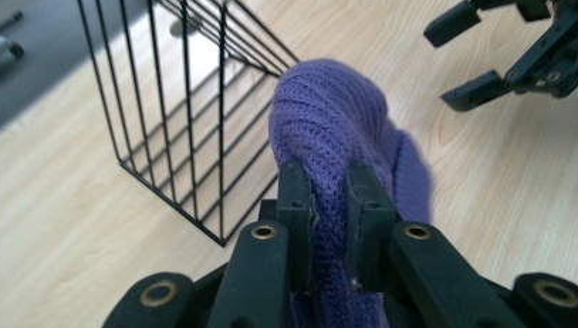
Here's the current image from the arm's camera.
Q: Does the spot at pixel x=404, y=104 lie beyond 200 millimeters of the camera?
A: yes
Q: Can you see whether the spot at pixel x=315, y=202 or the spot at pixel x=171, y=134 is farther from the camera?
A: the spot at pixel x=171, y=134
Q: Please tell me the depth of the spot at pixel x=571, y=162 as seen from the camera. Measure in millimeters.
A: around 268 millimeters
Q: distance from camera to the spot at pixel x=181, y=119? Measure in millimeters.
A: around 355 millimeters
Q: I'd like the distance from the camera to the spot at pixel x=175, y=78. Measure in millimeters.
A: around 392 millimeters
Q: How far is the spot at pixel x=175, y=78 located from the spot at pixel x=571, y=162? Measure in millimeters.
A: around 427 millimeters
